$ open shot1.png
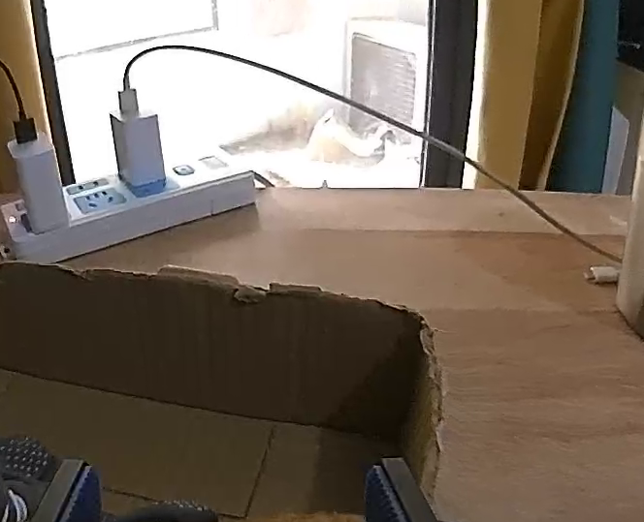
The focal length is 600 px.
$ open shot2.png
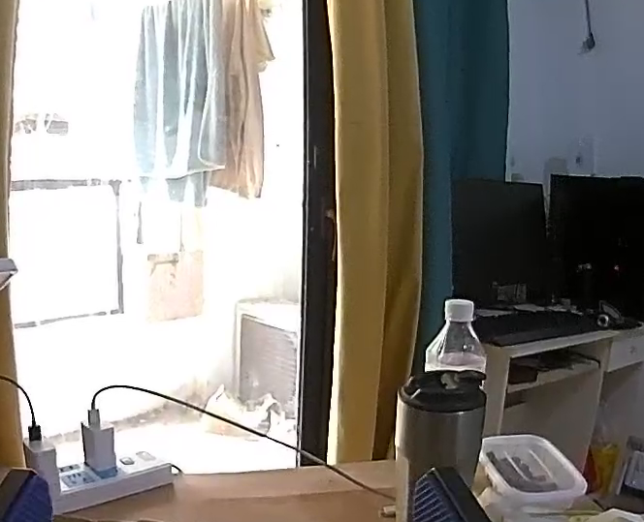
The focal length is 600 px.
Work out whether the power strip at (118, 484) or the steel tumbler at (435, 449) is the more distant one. The power strip
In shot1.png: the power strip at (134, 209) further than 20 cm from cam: Yes
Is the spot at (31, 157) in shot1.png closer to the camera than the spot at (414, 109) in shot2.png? Yes
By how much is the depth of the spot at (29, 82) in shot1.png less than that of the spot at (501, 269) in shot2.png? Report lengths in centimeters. 130 cm
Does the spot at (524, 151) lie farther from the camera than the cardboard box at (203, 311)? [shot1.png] Yes
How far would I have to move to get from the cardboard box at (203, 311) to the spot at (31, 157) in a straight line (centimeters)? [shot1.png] Around 19 cm
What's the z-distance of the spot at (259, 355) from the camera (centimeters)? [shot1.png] Around 25 cm
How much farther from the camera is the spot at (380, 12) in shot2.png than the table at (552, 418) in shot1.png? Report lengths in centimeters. 91 cm
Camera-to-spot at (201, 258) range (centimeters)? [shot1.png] Around 40 cm
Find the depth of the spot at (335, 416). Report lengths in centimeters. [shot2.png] Around 127 cm
